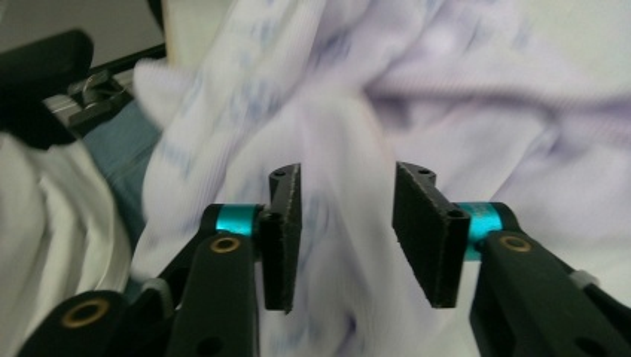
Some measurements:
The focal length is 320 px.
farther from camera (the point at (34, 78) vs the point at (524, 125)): The point at (34, 78).
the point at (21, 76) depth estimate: 36.5 centimetres.
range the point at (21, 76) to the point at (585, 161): 52.3 centimetres.
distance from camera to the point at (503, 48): 20.8 centimetres.
